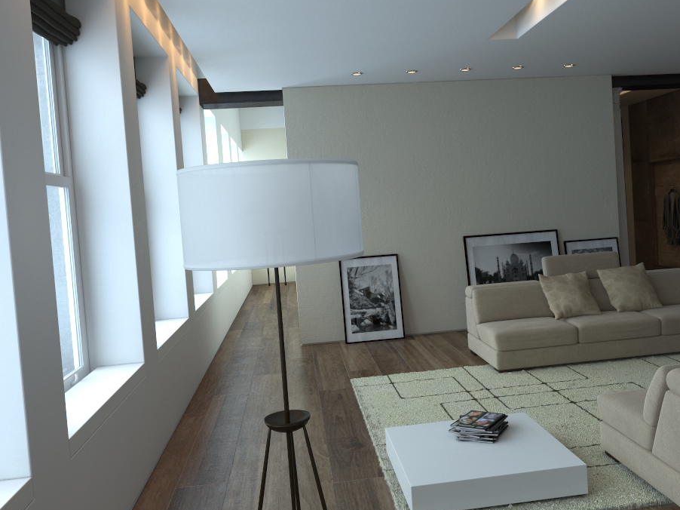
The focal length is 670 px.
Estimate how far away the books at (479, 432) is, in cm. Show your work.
Endpoints: (458, 434), (508, 425)
True size ≈ 29.6 cm
Size in pixels = sqrt((508 - 458)^2 + (434 - 425)^2) = 51 px
Distance = focal length * true size / size in pixels = 670 * 29.6 / 51 = 388.9 cm
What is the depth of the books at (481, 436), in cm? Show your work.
Endpoints: (456, 437), (508, 426)
True size ≈ 30.8 cm
Size in pixels = sqrt((508 - 456)^2 + (437 - 426)^2) = 53 px
Distance = focal length * true size / size in pixels = 670 * 30.8 / 53 = 389.4 cm
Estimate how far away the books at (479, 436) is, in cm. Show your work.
Endpoints: (456, 438), (508, 426)
True size ≈ 31.0 cm
Size in pixels = sqrt((508 - 456)^2 + (438 - 426)^2) = 53 px
Distance = focal length * true size / size in pixels = 670 * 31.0 / 53 = 391.9 cm
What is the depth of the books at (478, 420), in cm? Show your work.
Endpoints: (450, 431), (506, 415)
True size ≈ 34.4 cm
Size in pixels = sqrt((506 - 450)^2 + (431 - 415)^2) = 58 px
Distance = focal length * true size / size in pixels = 670 * 34.4 / 58 = 397.4 cm
